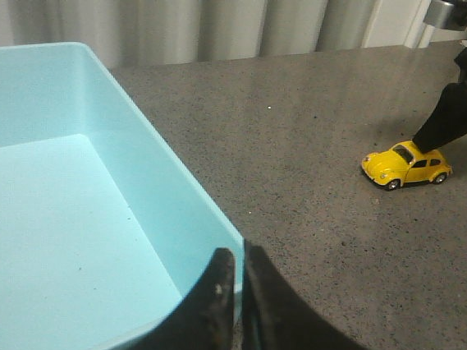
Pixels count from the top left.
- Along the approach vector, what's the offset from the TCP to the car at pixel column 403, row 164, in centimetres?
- Looks like 33 centimetres.
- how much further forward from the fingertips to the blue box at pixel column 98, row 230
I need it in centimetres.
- 20 centimetres or so.
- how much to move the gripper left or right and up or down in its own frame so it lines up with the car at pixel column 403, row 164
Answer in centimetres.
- In gripper coordinates, pointing the fingers straight at the car at pixel column 403, row 164 calls for a shift of 19 centimetres to the right and 7 centimetres down.
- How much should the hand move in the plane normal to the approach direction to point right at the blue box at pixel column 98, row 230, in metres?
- The gripper should go 0.11 metres to the left and 0.08 metres down.
